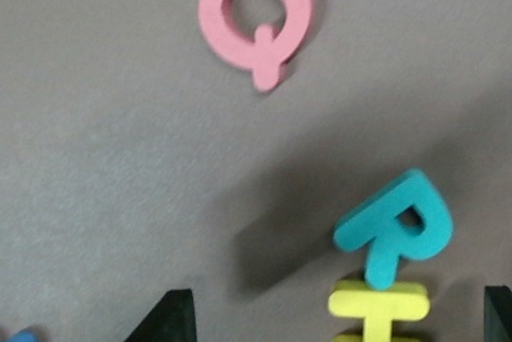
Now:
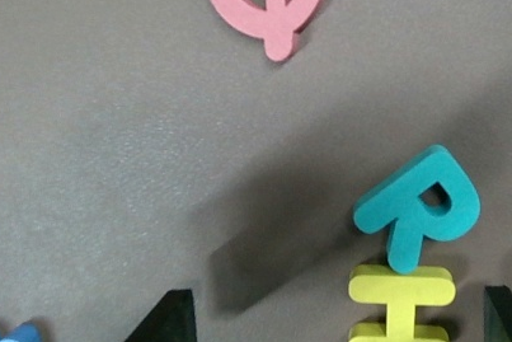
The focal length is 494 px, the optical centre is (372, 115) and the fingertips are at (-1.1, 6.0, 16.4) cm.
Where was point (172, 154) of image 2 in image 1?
[165, 174]
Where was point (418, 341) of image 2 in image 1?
out of view
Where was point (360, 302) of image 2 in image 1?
[339, 315]
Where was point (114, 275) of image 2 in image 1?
[109, 286]
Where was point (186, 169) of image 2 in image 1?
[178, 188]
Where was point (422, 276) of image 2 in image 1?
[397, 292]
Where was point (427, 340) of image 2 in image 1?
out of view
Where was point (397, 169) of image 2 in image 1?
[375, 192]
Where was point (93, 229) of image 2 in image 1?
[90, 243]
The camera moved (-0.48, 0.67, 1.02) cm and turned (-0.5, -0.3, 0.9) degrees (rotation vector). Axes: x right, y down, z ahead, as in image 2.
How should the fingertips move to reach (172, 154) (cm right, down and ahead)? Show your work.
Same point in image 1: (165, 174)
Lens distortion: small
With the camera's turn undone = (165, 174) rotated by (0.5, 0.3, -0.9) degrees = (169, 173)
Parallax in y = 173 - 154 = 19 px
Pixels from centre = 173 - 115 = 58 px
Depth = (focal length * move down - pixels from centre * move ahead) / parallax = (494 * 0.67 - 58 * 1.02) / 19 = (330.98 - 59.16) / 19 = 271.82 / 19 = 14.3 cm
Right of the camera = (x - centre x) * depth / focal length = (172 - 372) * 14.3 / 494 = -5.8 cm
Down from the camera = (y - centre y) * depth / focal length = (154 - 115) * 14.3 / 494 = 1.1 cm
From the fingertips = (right, down, depth) - fingertips = (-5.8, 1.1, 14.3) - (-1.1, 6.0, 16.4) = (-4.7, -4.9, -2.1) cm
Between the fingers? no
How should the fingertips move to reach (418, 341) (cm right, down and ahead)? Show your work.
Same point in image 1: out of view, so can't triangulate
Depth: about 14.9 cm
Right of the camera = (x - centre x) * depth / focal length = (418 - 372) * 14.9 / 494 = 1.4 cm
Down from the camera = (y - centre y) * depth / focal length = (341 - 115) * 14.9 / 494 = 6.8 cm
From the fingertips = (right, down, depth) - fingertips = (1.4, 6.8, 14.9) - (-1.1, 6.0, 16.4) = (2.5, 0.8, -1.5) cm
Between the fingers? maybe
